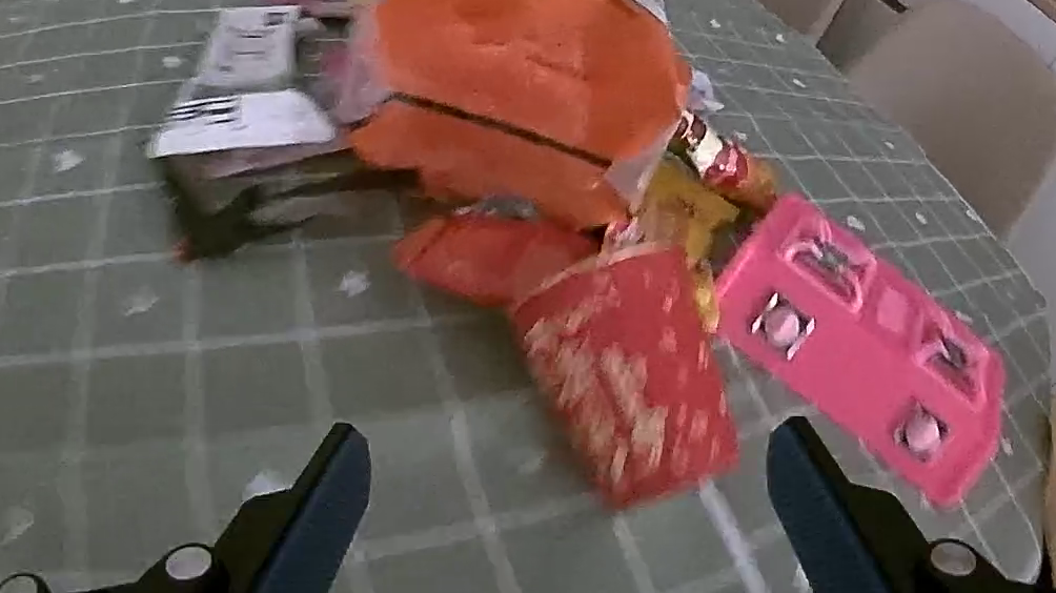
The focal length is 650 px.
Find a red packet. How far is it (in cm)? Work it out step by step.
Position in the image: (626, 380)
Opposite edges: (585, 257), (679, 492)
Size in the image = sqrt((679 - 585)^2 + (492 - 257)^2) = 253 px
Actual size: about 8.2 cm
Distance from the camera = focal length * actual size / size in the image = 650 * 8.2 / 253 = 21.1 cm
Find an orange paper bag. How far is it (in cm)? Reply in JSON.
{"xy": [521, 75], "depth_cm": 26.5}
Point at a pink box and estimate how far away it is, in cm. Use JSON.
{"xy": [868, 338], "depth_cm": 28.2}
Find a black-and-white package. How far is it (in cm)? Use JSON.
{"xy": [247, 106], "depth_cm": 25.5}
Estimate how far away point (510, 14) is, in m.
0.25
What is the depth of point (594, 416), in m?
0.20
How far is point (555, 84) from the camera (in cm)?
27.1
